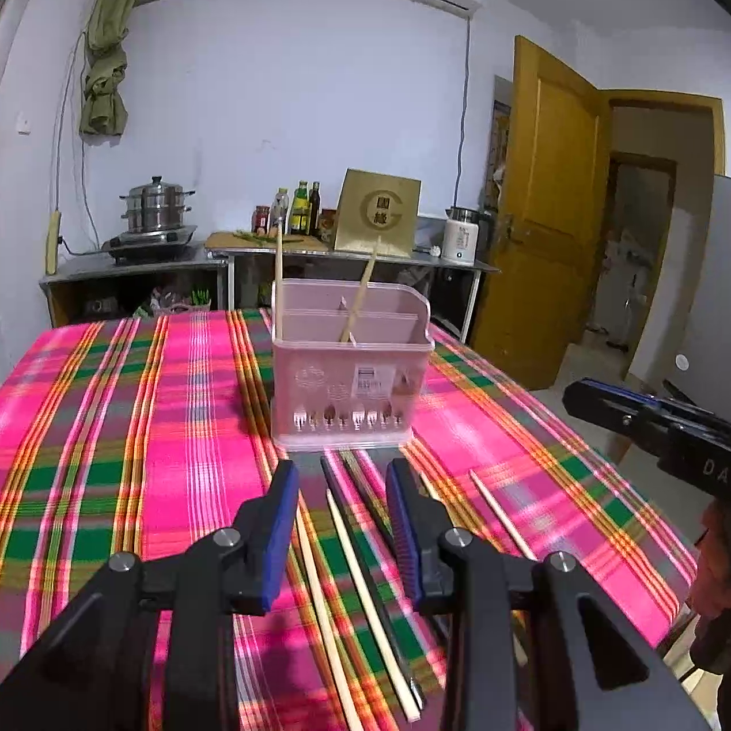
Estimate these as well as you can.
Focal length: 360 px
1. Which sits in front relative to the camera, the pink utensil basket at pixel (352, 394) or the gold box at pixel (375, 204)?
That's the pink utensil basket.
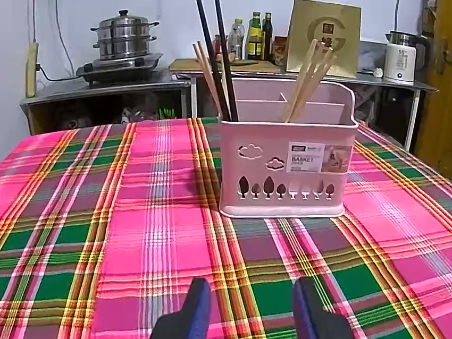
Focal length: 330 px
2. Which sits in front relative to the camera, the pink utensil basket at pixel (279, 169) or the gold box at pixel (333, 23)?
That's the pink utensil basket.
